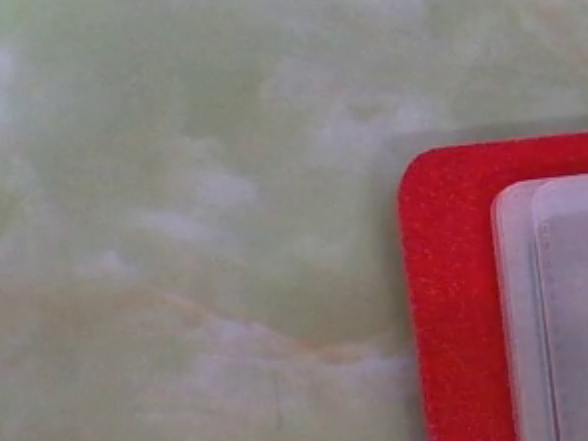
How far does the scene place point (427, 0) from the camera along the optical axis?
0.354 feet

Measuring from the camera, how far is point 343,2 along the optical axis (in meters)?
0.107

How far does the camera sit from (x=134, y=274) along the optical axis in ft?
0.325

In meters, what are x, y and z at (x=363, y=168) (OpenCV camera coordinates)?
(0.009, -0.006, 0.103)

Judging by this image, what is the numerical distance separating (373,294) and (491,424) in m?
0.022

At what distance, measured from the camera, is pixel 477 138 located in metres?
0.105

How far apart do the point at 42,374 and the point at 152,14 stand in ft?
0.158

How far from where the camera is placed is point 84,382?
0.096 meters

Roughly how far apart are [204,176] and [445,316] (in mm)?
35

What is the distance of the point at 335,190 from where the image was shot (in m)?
0.103

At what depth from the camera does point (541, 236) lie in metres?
0.098

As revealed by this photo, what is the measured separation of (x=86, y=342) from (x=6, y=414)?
0.044ft

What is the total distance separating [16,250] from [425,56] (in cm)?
5.8

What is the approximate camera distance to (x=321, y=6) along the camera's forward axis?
10.7 cm

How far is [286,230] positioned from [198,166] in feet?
0.046

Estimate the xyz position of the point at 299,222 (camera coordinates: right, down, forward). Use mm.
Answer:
(1, 0, 102)

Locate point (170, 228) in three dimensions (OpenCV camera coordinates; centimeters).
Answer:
(-1.6, 0.1, 10.0)

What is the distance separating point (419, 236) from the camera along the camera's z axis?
0.331ft
